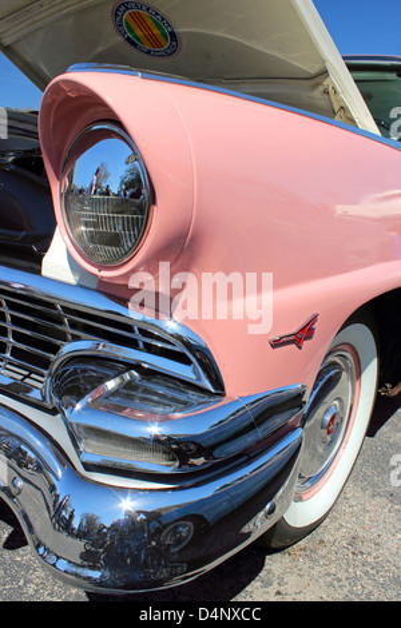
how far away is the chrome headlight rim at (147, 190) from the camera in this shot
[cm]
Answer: 98.5 cm
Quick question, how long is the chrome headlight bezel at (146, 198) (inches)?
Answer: 8.5 in
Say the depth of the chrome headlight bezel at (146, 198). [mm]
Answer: 992 mm
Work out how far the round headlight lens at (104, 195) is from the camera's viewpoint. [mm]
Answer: 1037 mm
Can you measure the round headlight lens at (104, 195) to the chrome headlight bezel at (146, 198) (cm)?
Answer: 7.8 cm
